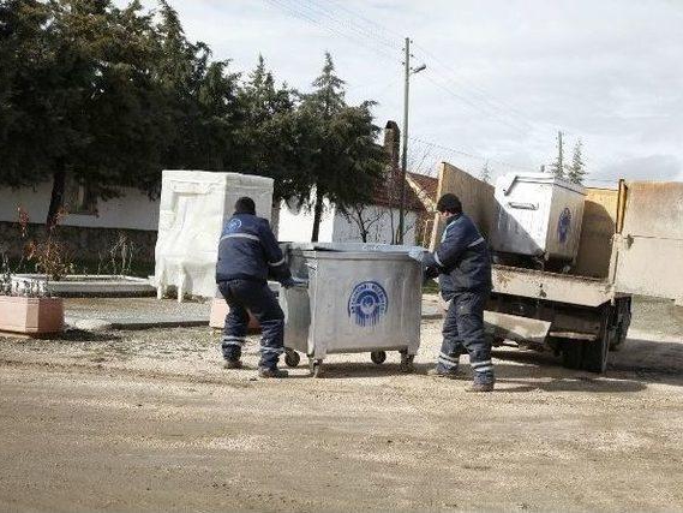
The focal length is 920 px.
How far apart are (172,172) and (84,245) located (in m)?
14.0

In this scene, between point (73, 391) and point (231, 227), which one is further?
point (231, 227)

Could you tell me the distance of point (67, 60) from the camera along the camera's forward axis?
23.4 metres

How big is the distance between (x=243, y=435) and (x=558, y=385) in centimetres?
467

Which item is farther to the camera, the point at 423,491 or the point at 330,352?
the point at 330,352

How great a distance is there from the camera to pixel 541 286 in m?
10.3

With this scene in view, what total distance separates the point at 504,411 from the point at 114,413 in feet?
11.0

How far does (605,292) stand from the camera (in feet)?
32.6

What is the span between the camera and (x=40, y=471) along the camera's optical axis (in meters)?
5.07

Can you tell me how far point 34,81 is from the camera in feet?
75.6

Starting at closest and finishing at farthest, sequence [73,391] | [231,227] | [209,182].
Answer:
1. [73,391]
2. [231,227]
3. [209,182]

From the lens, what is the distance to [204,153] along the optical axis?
28549 millimetres

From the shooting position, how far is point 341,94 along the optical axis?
33349mm

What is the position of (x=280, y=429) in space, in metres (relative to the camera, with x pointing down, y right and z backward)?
(1.25, -0.44, -6.61)

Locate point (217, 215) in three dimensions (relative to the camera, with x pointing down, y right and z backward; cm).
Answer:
(-70, -212, -1576)

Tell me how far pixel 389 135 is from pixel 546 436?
42039mm

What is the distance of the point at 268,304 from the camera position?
8.93m

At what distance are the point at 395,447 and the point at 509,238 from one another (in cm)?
560

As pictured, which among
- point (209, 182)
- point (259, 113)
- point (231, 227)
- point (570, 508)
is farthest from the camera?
point (259, 113)

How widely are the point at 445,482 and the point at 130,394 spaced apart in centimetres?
308

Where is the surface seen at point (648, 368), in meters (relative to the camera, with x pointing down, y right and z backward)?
(1.49, 4.11, -12.18)

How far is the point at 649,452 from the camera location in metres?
6.68

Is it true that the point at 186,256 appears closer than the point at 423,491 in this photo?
No
